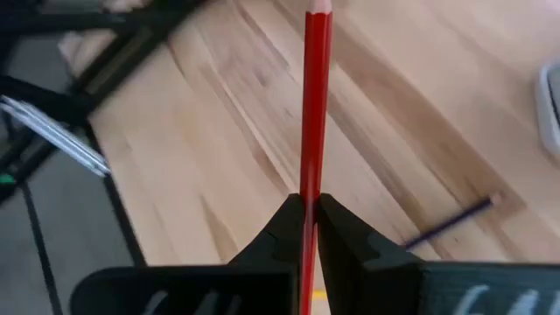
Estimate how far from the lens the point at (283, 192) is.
Its depth is about 13.2 in.
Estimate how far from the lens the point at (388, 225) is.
Its depth is about 11.4 in.
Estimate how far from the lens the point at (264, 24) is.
Its depth is about 15.2 in.
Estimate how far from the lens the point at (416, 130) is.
Its depth is about 11.6 in.
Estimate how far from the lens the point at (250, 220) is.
Its depth is about 13.6 in.
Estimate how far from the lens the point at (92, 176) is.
Its depth is about 18.1 in.
